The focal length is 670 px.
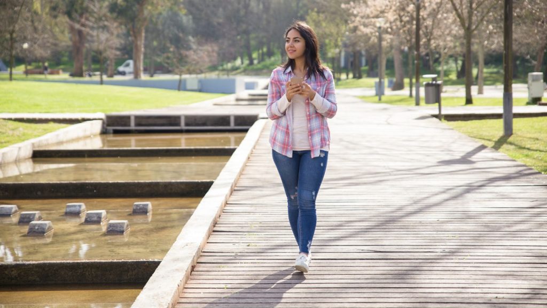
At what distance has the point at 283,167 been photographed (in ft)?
16.8

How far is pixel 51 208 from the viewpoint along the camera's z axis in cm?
1098

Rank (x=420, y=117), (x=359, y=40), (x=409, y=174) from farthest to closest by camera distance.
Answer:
(x=359, y=40) > (x=420, y=117) > (x=409, y=174)

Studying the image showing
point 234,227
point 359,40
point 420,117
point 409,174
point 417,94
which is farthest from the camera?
point 359,40

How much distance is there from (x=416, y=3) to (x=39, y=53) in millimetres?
44977

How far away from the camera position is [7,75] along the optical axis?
189ft

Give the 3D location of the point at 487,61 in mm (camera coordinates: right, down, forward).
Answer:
(20641, -8942, 64688)

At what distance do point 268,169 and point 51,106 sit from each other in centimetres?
1784

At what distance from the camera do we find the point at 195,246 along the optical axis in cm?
557

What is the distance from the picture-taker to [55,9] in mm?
53531

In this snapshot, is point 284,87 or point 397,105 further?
point 397,105

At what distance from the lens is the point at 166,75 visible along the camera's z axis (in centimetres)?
7688

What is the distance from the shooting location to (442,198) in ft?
26.1

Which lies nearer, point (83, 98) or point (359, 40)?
point (83, 98)

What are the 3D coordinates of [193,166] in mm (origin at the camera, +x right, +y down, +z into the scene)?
(-1827, 273, 15234)

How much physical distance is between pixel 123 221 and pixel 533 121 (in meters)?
12.3

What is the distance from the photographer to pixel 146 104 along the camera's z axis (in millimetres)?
29406

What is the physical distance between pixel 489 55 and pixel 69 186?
57825 mm

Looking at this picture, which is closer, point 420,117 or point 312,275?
point 312,275

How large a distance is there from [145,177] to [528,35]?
34583 mm

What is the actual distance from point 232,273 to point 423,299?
1483mm

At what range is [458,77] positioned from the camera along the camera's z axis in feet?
208

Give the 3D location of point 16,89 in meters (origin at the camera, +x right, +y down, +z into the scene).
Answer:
(-12.17, -3.07, 31.73)
